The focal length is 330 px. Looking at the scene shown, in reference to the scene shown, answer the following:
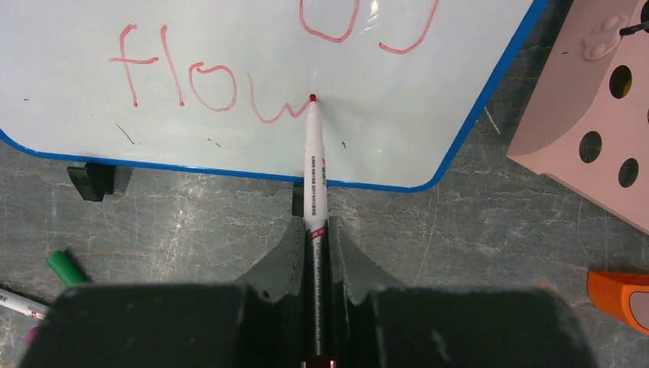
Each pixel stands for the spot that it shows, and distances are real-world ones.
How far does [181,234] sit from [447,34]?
0.747 feet

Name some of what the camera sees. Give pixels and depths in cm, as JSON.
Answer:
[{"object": "board", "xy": [253, 46], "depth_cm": 15.8}, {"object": "orange block", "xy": [618, 294], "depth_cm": 24.6}, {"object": "red marker", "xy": [314, 172], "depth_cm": 14.9}]

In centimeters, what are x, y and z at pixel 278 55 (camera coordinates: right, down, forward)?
(-2.2, -6.3, 16.1)

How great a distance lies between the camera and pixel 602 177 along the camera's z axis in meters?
0.21

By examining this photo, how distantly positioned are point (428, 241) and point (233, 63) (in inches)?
7.73

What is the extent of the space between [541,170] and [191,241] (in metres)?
0.25

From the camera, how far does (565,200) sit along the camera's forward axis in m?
0.27

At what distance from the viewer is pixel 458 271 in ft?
0.89

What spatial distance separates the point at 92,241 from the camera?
0.845 ft

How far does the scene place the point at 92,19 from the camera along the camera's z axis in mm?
151

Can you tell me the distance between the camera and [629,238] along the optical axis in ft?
0.90

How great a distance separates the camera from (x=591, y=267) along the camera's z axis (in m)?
0.27

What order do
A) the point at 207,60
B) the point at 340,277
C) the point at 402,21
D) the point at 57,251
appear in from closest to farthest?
the point at 340,277, the point at 402,21, the point at 207,60, the point at 57,251

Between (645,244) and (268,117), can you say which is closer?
(268,117)

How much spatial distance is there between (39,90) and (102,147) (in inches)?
1.84

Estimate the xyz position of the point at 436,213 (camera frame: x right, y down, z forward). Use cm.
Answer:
(9.2, 2.3, 26.6)

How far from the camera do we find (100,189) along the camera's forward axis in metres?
0.24

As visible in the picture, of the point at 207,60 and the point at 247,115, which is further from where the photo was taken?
the point at 247,115
